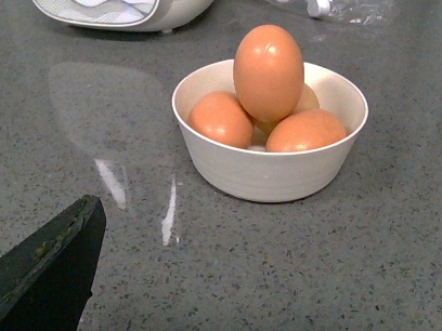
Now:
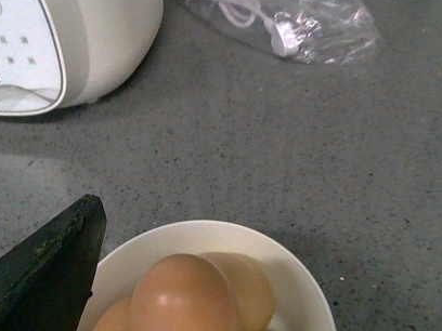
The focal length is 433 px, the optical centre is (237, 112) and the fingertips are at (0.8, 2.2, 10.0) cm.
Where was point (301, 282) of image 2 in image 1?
[343, 90]
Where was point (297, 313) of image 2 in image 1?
[338, 107]
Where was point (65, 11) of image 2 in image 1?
out of view
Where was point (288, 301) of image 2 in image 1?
[331, 104]
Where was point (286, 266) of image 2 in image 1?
[331, 82]
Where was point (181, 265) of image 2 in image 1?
[269, 32]
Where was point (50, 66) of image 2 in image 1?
out of view
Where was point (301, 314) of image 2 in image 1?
[341, 106]
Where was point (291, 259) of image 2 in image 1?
[336, 76]
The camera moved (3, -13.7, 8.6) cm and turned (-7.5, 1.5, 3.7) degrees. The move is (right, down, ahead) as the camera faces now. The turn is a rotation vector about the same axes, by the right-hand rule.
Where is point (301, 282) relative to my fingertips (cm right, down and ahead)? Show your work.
Match in image 1: (343, 90)
Lens distortion: small
With the camera's turn undone = (343, 90) rotated by (7.5, -1.5, -3.7) degrees = (329, 26)
Disparity in y = 26 − 282 = -256 px
Pixels from centre = 26 − 112 = -86 px
Depth = (focal length × move down − pixels from centre × move ahead) ÷ disparity = (433 × (-13.7) − (-86) × 8.6) ÷ (-256) = (-5932.1 − (-739.6)) ÷ (-256) = -5192.5 ÷ (-256) = 20.3 cm
Right of the camera = (x − centre x) × depth ÷ focal length = (301 − 237) × 20.3 ÷ 433 = 3.0 cm
Down from the camera = (y − centre y) × depth ÷ focal length = (282 − 112) × 20.3 ÷ 433 = 8.0 cm
From the fingertips = (right, down, depth) − fingertips = (3.0, 8.0, 20.3) − (0.8, 2.2, 10.0) = (2.2, 5.8, 10.3) cm
Between the fingers? no
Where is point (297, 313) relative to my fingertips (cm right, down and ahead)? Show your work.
Match in image 1: (338, 107)
Lens distortion: small
With the camera's turn undone = (338, 107) rotated by (7.5, -1.5, -3.7) degrees = (325, 44)
Disparity in y = 44 − 313 = -269 px
Pixels from centre = 44 − 112 = -68 px
Depth = (focal length × move down − pixels from centre × move ahead) ÷ disparity = (433 × (-13.7) − (-68) × 8.6) ÷ (-269) = (-5932.1 − (-584.8)) ÷ (-269) = -5347.3 ÷ (-269) = 19.9 cm
Right of the camera = (x − centre x) × depth ÷ focal length = (297 − 237) × 19.9 ÷ 433 = 2.8 cm
Down from the camera = (y − centre y) × depth ÷ focal length = (313 − 112) × 19.9 ÷ 433 = 9.2 cm
From the fingertips = (right, down, depth) − fingertips = (2.8, 9.2, 19.9) − (0.8, 2.2, 10.0) = (2.0, 7.0, 9.9) cm
Between the fingers? no
